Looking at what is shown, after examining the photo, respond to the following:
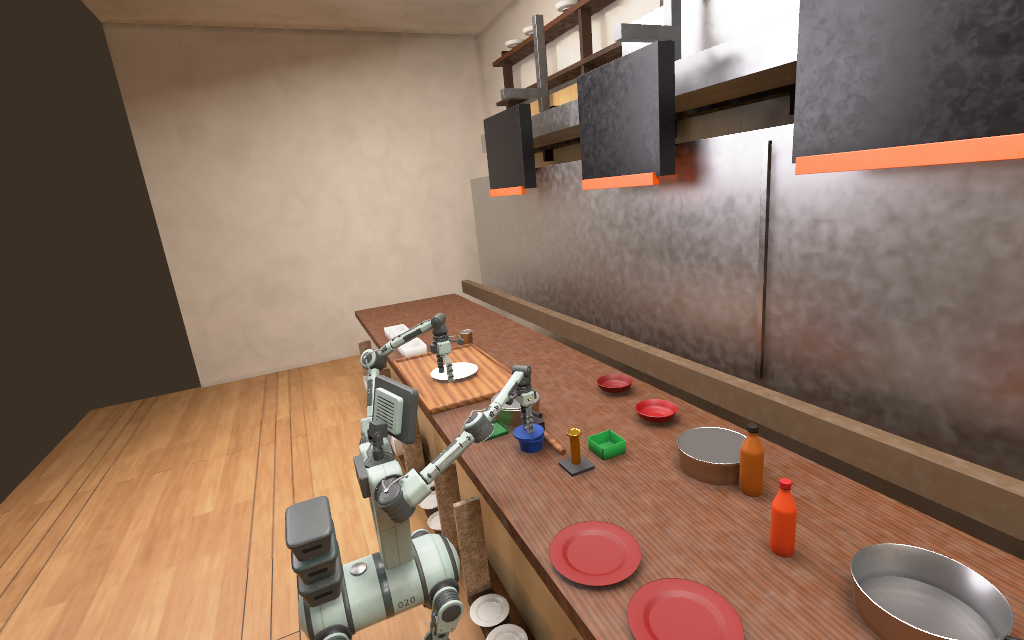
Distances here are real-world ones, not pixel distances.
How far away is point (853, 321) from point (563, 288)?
86.19 inches

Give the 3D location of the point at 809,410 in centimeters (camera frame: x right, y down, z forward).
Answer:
(111.9, 34.0, 185.6)

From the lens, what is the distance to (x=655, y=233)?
2.772 meters

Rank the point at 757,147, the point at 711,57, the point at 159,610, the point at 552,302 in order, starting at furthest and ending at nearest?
the point at 552,302, the point at 159,610, the point at 711,57, the point at 757,147

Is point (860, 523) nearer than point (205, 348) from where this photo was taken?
Yes

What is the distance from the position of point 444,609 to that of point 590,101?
8.490ft

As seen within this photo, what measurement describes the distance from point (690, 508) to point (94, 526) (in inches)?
155.91

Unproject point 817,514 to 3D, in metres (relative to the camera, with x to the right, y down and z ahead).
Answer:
(0.926, 0.590, 1.496)

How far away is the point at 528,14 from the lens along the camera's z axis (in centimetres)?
525.4

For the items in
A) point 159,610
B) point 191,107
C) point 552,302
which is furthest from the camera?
point 191,107

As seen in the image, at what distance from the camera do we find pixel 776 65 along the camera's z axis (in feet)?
6.836

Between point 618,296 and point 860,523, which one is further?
point 618,296

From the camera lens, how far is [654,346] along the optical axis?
2.970 m

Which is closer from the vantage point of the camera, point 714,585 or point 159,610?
point 714,585

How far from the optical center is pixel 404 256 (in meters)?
6.653

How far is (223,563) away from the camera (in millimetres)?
2896

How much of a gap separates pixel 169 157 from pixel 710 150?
223.24 inches

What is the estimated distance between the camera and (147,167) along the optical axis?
5320 mm

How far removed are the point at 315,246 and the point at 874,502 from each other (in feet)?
19.839

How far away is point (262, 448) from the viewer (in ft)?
13.999

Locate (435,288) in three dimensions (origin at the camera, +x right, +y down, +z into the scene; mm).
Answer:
(-1073, -442, 6920)

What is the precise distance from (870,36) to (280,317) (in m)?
6.188

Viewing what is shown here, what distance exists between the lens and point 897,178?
1.644 metres
